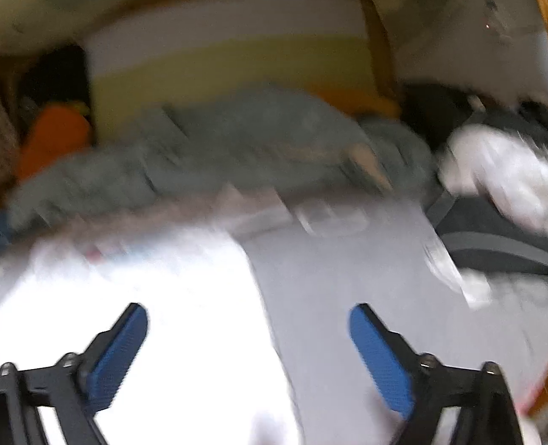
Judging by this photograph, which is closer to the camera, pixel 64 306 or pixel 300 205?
pixel 64 306

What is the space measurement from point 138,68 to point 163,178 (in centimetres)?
76.1

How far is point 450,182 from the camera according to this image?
42.7cm

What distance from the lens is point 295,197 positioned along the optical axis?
0.631m

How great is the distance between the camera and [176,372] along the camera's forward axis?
22.7cm

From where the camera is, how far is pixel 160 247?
18.45 inches

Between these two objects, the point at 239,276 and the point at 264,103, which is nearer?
the point at 239,276

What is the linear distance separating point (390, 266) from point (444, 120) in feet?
1.462

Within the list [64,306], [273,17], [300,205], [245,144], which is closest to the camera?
[64,306]

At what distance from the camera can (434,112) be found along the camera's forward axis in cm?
54.7

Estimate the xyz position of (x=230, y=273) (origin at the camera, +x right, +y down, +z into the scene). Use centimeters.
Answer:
(-6.4, 7.5, 37.4)

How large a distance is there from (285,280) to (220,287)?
90mm

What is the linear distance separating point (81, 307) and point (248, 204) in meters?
0.403

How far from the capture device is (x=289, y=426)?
0.576 feet

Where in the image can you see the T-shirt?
(148, 305)

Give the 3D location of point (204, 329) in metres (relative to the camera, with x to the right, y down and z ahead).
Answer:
(-0.081, 0.126, 0.281)

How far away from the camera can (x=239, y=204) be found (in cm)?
57.5

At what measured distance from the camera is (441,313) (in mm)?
250
